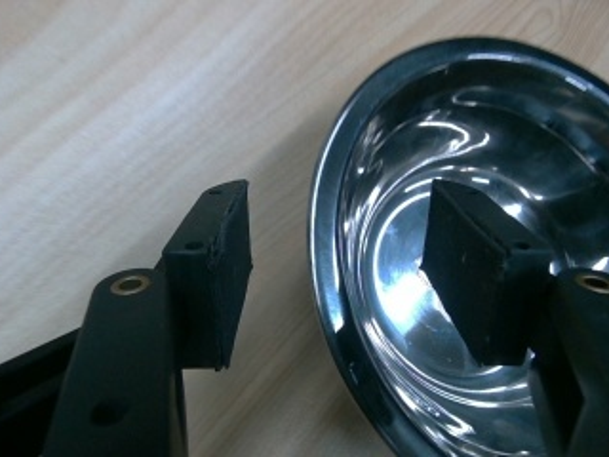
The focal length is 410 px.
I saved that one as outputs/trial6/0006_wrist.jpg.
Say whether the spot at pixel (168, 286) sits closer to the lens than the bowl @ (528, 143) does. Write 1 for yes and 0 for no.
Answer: 1
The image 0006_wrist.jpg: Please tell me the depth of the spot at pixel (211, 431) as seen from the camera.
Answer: 122 millimetres.
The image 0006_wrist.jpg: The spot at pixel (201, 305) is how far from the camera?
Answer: I'd estimate 81 millimetres.
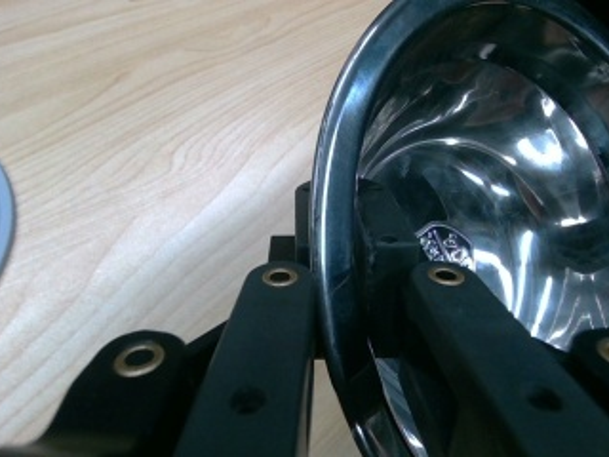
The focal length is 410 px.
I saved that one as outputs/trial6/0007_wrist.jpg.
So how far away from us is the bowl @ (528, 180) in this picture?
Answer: About 172 millimetres.
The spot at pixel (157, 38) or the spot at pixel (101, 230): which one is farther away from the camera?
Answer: The spot at pixel (157, 38) sits farther back.
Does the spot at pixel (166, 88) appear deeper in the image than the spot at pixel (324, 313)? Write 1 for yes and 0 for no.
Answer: 1
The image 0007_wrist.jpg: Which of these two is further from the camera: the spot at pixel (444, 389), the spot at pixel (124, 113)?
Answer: I think the spot at pixel (124, 113).
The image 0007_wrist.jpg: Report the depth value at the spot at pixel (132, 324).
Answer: Maybe 201 millimetres.
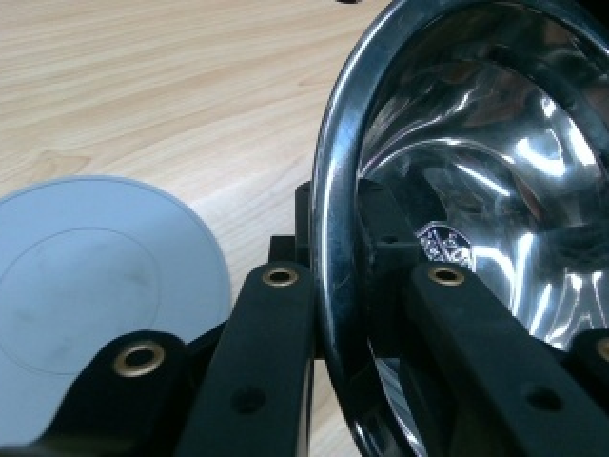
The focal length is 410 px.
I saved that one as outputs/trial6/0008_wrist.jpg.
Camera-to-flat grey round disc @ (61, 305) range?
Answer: I'd estimate 227 millimetres.
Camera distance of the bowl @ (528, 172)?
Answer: About 171 millimetres.
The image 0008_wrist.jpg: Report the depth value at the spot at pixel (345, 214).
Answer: Looks like 87 millimetres.
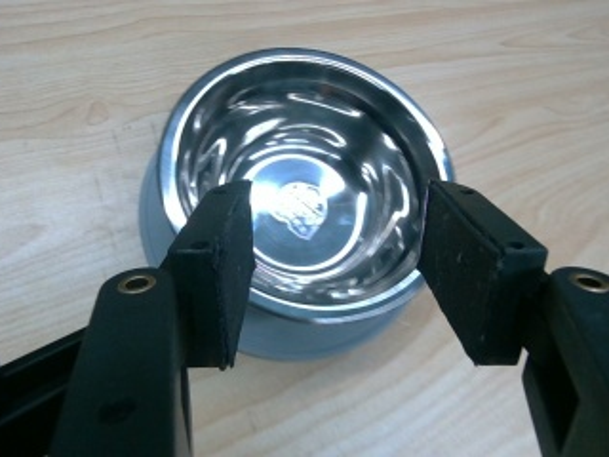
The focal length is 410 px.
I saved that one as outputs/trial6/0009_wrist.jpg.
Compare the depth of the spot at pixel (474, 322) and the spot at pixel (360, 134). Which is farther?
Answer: Farther: the spot at pixel (360, 134)
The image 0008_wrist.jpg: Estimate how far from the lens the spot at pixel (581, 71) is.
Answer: 152 millimetres or so.
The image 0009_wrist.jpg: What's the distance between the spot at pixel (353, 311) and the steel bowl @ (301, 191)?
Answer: Looks like 88 millimetres.
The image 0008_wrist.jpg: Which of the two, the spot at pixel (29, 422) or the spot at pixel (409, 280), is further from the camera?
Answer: That would be the spot at pixel (29, 422).
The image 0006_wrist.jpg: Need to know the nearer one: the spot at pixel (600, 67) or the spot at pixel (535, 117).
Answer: Going with the spot at pixel (535, 117).
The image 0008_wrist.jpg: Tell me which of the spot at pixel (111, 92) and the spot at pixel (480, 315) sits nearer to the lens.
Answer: Closer: the spot at pixel (480, 315)
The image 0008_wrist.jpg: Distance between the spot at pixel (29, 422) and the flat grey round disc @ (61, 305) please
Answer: Estimated: 57 millimetres.
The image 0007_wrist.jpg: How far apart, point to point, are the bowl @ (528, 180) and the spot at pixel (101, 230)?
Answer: 209 millimetres or so.
